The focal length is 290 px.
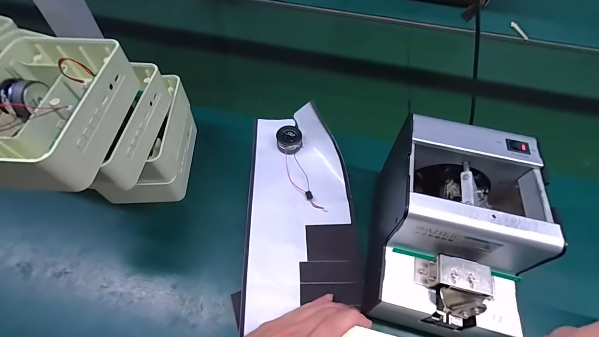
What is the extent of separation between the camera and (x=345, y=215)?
390 millimetres

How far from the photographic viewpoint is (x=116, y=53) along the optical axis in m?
0.275

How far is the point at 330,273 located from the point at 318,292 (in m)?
0.026

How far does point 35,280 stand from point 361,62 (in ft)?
2.069

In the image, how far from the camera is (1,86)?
0.850 feet

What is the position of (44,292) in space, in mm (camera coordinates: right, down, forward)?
(-288, 141, 330)

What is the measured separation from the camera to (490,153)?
28.4 centimetres

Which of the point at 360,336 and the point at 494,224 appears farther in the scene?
the point at 360,336

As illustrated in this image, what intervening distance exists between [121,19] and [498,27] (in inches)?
31.63

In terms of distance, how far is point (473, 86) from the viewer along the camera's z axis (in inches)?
21.49

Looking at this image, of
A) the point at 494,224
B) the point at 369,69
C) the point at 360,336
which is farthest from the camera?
the point at 369,69

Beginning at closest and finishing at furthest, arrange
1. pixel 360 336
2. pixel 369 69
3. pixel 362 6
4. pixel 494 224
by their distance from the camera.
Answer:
pixel 494 224 < pixel 360 336 < pixel 369 69 < pixel 362 6

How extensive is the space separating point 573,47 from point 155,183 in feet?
2.862

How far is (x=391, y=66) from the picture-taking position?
0.611 metres

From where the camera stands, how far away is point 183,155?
398mm

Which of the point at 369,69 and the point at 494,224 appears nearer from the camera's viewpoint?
the point at 494,224

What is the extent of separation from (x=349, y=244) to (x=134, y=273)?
0.260m

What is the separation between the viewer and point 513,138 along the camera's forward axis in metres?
0.289

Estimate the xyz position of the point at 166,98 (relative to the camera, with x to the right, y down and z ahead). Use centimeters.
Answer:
(-16.0, -8.4, 35.2)

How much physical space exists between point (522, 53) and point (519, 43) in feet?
0.088

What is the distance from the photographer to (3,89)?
0.850 feet

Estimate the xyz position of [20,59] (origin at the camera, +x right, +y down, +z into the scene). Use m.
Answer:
(-0.260, -0.102, 0.273)

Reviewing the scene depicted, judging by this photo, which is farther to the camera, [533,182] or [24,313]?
[24,313]
